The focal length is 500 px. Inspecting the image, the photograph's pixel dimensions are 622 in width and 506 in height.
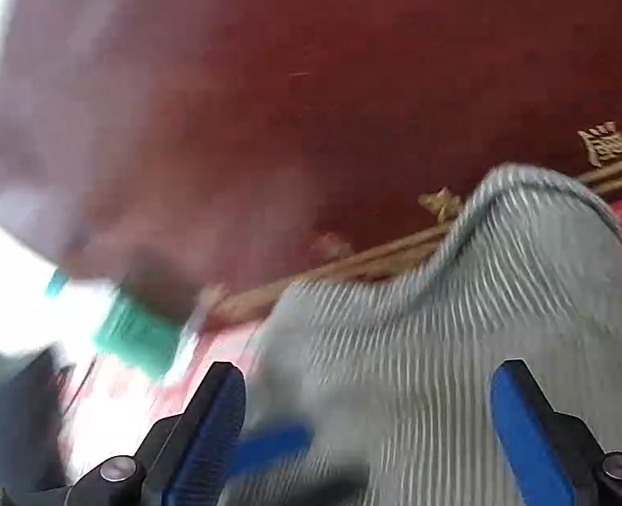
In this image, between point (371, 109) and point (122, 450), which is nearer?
point (371, 109)

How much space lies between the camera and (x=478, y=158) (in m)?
0.179

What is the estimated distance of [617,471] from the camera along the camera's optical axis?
6.6 centimetres

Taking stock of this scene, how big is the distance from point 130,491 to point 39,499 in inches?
0.84

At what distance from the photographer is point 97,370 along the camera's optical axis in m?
0.712

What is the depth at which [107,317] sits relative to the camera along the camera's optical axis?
42.8 cm

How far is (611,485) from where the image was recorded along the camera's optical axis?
63 millimetres

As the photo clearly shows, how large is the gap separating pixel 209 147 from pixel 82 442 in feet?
1.847

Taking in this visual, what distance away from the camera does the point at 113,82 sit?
0.205 m

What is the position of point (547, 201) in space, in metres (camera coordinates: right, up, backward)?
(0.084, 0.018, -0.163)

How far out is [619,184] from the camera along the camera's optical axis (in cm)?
16.5

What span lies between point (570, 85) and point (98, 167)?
24.5 cm

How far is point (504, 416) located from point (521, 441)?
0.012 meters

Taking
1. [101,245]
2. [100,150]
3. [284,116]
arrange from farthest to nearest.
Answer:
[101,245], [100,150], [284,116]

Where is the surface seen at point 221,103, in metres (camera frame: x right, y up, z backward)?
(-0.038, 0.061, -0.197)

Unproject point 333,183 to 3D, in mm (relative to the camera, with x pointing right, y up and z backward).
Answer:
(10, 31, -217)

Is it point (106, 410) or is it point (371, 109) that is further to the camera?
point (106, 410)

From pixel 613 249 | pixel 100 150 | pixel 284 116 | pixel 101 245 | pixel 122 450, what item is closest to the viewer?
pixel 613 249

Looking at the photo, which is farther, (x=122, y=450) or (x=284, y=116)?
(x=122, y=450)

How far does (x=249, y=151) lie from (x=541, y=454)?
0.175 metres

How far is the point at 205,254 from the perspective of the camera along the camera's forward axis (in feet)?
1.017

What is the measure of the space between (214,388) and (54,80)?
19.5cm

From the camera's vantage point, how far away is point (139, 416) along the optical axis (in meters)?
0.467
